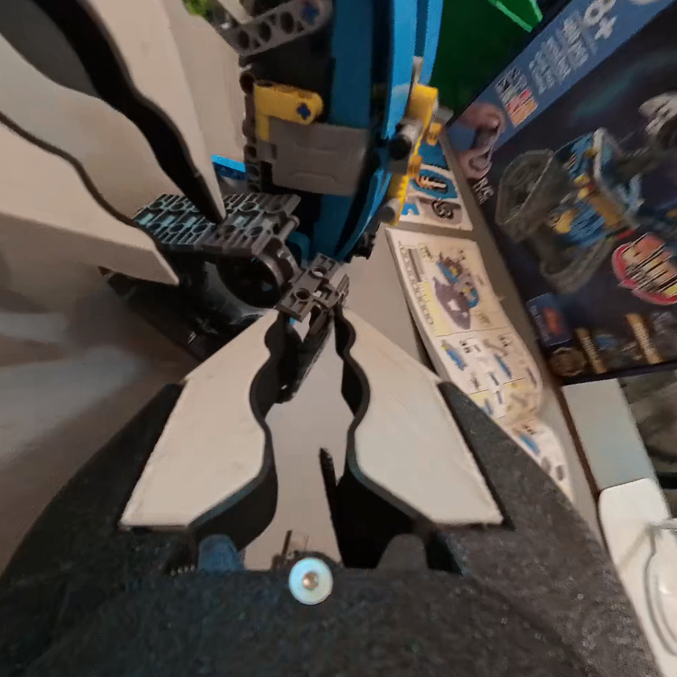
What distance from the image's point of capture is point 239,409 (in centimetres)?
8.5

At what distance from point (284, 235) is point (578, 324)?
35.8 centimetres

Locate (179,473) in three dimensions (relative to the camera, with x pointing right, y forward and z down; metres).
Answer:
(-0.031, 0.069, 0.026)

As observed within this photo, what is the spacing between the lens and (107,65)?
87mm

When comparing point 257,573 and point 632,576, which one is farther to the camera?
point 632,576

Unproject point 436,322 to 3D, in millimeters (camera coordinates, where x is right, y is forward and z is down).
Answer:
(79, 307, -12)

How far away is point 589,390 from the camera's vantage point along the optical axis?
45.2cm

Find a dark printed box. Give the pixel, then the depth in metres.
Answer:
(609, 171), 0.334 metres

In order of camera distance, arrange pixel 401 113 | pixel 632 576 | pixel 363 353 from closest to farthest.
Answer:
pixel 363 353 → pixel 401 113 → pixel 632 576

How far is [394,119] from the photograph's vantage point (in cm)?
12.5

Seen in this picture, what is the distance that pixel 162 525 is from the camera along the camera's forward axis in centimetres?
6.0

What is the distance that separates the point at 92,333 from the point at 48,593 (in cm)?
13.9

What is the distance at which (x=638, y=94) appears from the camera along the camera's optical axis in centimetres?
30.8

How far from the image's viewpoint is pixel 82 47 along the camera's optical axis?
0.284 ft

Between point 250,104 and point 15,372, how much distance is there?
5.56 inches

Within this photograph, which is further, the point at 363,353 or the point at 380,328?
the point at 380,328

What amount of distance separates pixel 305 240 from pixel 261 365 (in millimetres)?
83

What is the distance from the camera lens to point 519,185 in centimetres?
39.3
